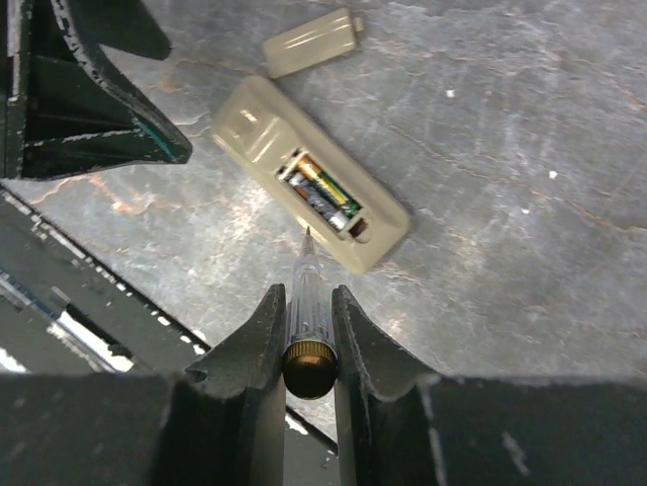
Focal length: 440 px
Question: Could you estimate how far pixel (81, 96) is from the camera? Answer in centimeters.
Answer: Roughly 17.3 centimeters.

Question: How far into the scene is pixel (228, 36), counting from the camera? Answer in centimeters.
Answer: I'd estimate 27.2 centimeters.

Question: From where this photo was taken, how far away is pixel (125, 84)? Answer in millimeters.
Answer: Around 176 millimeters.

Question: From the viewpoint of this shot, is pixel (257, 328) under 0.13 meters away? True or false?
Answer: true

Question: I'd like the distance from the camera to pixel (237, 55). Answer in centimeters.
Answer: Around 27.2 centimeters.

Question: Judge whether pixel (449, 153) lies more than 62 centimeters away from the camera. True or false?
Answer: false

